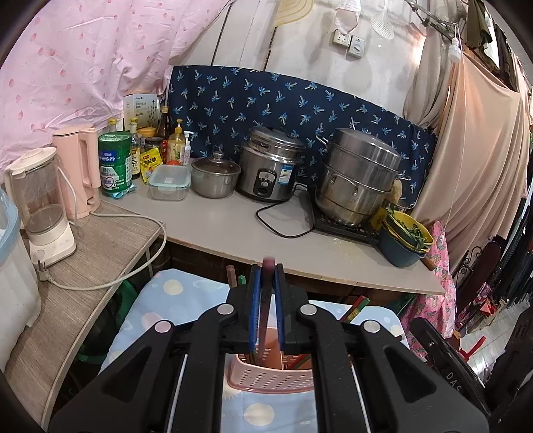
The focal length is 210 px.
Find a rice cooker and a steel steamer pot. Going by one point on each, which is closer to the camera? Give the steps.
Rice cooker: pixel (270, 158), depth ≈ 69.7 cm
Steel steamer pot: pixel (359, 170), depth ≈ 60.0 cm
Depths: 60.0 < 69.7
Answer: steel steamer pot
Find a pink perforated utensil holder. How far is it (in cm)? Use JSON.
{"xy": [269, 379], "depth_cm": 21.8}
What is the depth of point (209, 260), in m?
0.61
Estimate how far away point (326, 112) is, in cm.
83.5
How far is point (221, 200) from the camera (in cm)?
73.4
